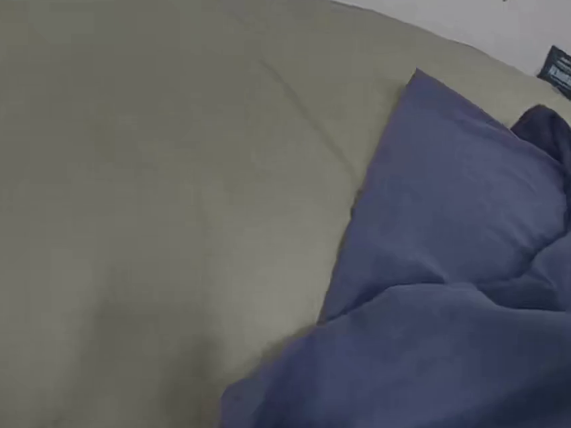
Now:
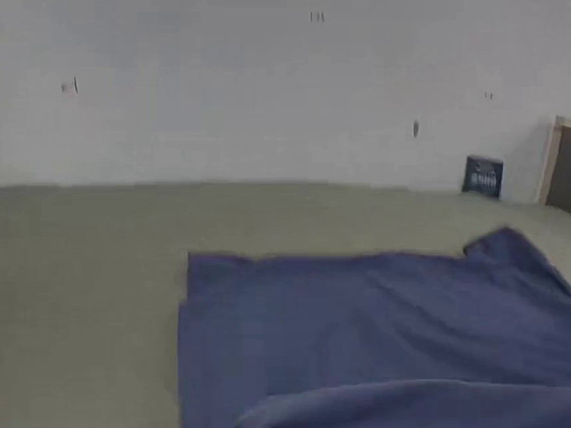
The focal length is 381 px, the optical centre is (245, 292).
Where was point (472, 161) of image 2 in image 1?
[555, 52]
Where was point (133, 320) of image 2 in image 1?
[162, 94]
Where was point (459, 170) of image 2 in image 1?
[540, 56]
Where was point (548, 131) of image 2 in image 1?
out of view
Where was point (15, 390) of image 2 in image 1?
out of view
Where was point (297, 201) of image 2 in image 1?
[372, 24]
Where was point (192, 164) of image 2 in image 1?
out of view
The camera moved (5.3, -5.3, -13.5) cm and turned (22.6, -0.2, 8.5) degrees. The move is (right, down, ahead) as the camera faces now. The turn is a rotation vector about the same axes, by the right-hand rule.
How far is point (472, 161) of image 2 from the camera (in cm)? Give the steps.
Same point in image 1: (555, 52)
Lens distortion: too large to triangulate
Estimated depth ≈ 106.5 cm
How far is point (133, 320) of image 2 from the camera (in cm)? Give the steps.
Same point in image 1: (162, 94)
Lens distortion: too large to triangulate
Estimated depth ≈ 38.6 cm
